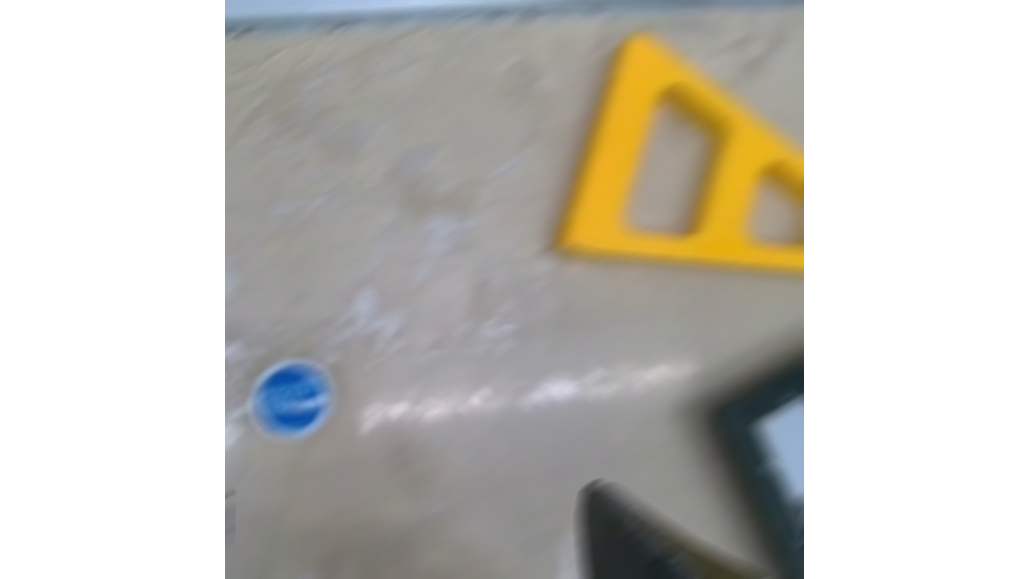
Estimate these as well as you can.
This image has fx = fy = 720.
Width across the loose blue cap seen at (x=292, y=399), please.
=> 3cm
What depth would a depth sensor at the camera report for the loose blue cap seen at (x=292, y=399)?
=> 27cm
